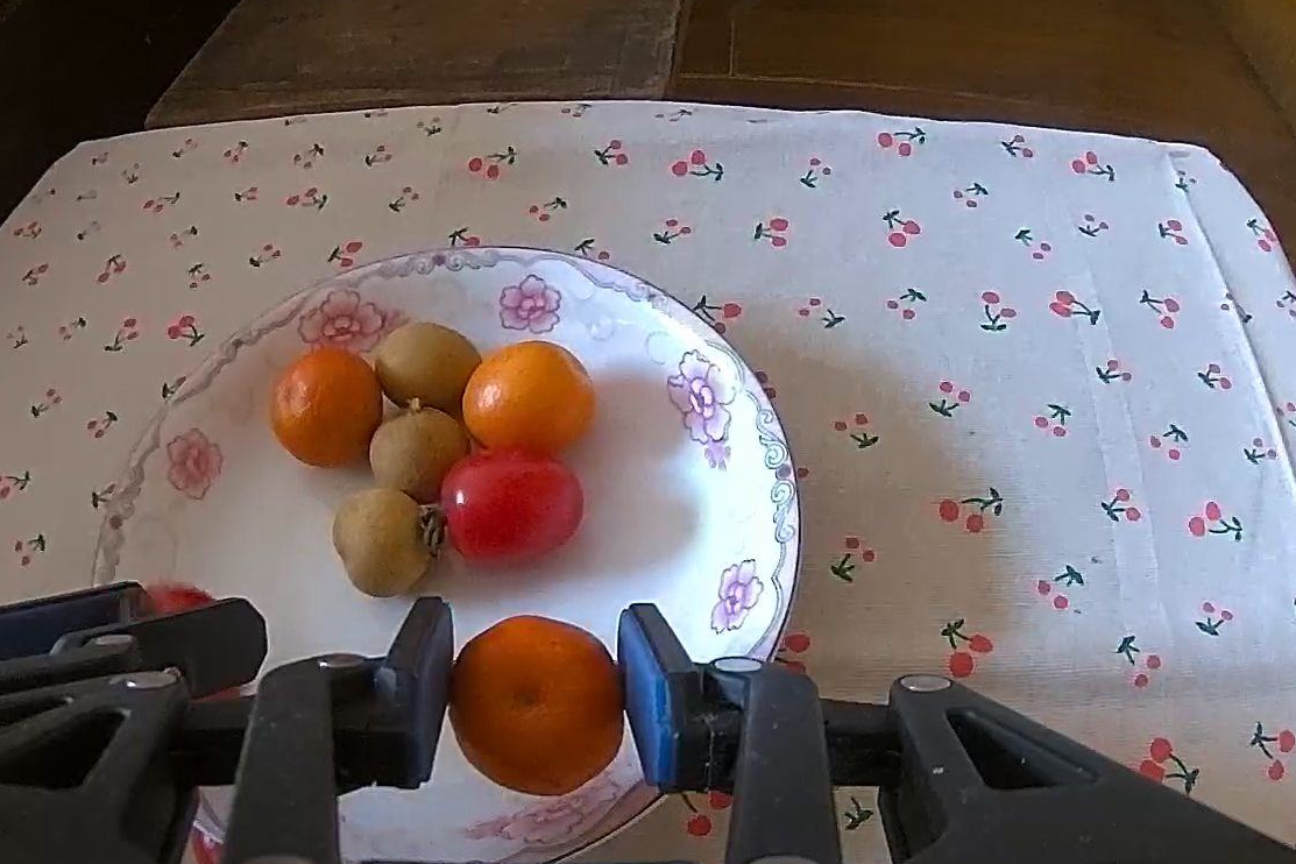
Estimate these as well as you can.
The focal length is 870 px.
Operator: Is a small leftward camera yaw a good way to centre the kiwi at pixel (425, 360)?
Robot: yes
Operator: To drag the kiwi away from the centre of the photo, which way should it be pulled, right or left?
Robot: left
